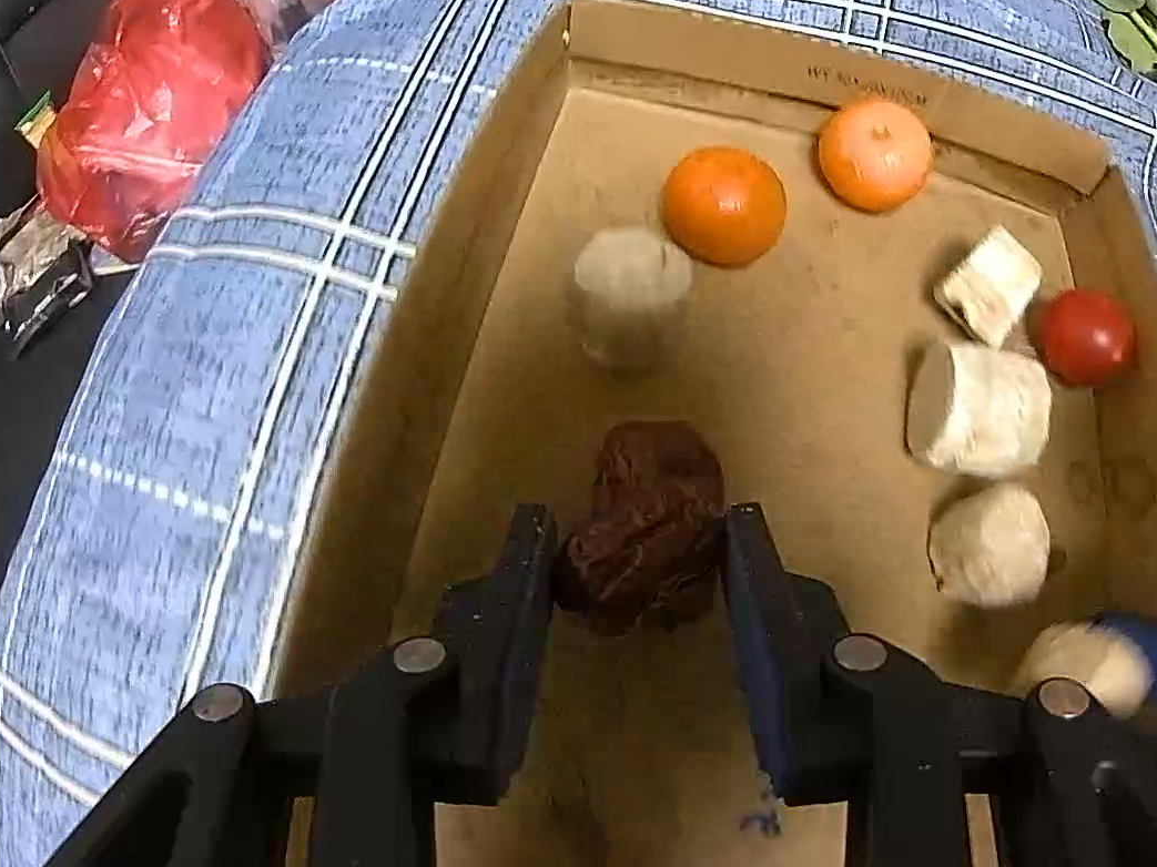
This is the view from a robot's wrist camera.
<question>I need to know which is nearer the camera, the wrinkled dark date @ (645, 557) or the tomato @ (1083, 332).</question>
<answer>The wrinkled dark date</answer>
<question>Edge to edge, how wide is the pale cylindrical block @ (632, 276), in centimetres?</question>
<answer>2.5 centimetres</answer>
<question>Please compute the straight-line distance between the wrinkled dark date @ (645, 557) and the tomato @ (1083, 332). Give it in centimetres.</question>
<answer>15.3 centimetres</answer>
<question>Camera distance of the pale cylindrical block @ (632, 276), in centimetres?</question>
<answer>14.8 centimetres</answer>
